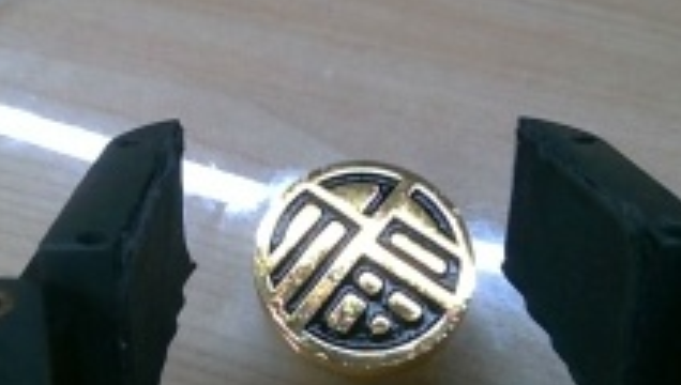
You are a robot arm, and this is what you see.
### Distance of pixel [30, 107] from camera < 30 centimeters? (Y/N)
Y

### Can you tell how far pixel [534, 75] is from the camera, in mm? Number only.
158

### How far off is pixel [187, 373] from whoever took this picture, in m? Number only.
0.128

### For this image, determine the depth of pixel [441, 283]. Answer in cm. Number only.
9.5

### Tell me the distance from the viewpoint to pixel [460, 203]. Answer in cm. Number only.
14.4

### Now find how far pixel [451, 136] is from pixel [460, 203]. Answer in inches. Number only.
0.6

